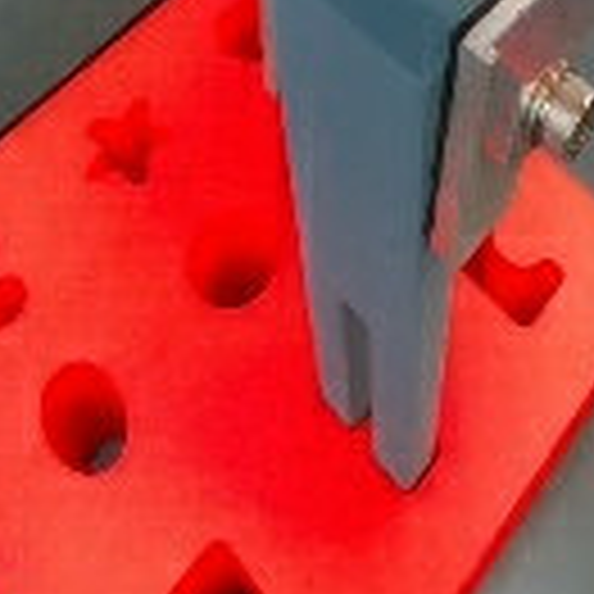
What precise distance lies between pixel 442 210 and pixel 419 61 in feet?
0.078

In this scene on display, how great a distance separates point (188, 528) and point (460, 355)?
0.101m

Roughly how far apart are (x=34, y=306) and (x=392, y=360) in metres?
0.155

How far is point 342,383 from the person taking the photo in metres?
0.210

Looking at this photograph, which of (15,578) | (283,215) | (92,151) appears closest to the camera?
(15,578)

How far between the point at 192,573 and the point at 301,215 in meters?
0.106

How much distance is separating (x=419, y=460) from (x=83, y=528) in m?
0.108

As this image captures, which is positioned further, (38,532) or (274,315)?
(274,315)

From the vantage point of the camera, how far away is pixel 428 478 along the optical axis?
228mm

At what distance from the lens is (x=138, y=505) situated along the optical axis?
234 millimetres

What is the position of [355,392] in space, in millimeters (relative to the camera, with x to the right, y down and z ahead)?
(18, 22, 215)

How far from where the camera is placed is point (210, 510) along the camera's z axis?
0.231 metres

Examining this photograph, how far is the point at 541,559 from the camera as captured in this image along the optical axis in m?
0.263

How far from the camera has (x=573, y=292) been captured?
9.87 inches

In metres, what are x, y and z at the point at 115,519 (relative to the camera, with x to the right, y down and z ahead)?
(-0.058, 0.054, 0.232)

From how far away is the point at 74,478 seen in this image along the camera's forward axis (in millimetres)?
240

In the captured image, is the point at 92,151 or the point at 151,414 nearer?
the point at 151,414

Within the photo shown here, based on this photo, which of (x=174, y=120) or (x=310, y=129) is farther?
(x=174, y=120)

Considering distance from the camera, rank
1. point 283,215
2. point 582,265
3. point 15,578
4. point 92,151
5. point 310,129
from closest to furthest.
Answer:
point 310,129
point 15,578
point 582,265
point 283,215
point 92,151

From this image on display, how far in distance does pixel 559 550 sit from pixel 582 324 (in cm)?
6.7

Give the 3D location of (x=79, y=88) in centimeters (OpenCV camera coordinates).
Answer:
(-9.4, -6.8, 31.2)

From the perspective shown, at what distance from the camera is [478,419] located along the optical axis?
0.235m

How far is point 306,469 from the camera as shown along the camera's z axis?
23.3cm
